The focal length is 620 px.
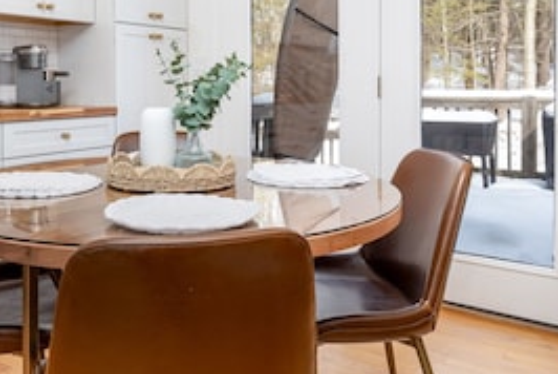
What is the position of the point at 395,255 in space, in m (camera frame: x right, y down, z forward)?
(0.32, 0.19, 1.88)

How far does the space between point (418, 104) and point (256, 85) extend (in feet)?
3.15

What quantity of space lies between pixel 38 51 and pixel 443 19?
201 centimetres

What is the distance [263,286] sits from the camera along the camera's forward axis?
0.90 meters

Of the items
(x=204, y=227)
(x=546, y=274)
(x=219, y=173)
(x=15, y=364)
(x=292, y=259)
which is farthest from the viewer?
(x=546, y=274)

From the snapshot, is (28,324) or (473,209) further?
(473,209)

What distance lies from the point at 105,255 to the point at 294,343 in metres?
0.33

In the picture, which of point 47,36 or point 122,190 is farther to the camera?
point 47,36

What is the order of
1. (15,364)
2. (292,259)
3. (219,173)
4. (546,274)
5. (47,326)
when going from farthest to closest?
(546,274) > (15,364) > (219,173) > (47,326) > (292,259)

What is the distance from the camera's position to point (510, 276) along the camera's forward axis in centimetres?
298

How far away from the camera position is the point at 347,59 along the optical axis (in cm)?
321

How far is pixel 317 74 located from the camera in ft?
11.0

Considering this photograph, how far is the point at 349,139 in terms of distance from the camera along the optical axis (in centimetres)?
326

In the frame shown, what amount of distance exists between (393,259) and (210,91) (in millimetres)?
722

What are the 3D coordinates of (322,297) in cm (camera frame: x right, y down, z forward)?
(10, 28, 170)

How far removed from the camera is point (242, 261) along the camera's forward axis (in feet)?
2.86

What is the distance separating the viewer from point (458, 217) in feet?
5.21

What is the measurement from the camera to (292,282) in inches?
36.5

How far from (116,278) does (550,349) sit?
7.70ft

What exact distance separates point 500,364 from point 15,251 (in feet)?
6.73

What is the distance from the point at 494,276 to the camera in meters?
3.02

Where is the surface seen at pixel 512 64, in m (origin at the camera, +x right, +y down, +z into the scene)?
(1.01, -0.56, 2.83)

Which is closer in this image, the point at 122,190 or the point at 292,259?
the point at 292,259
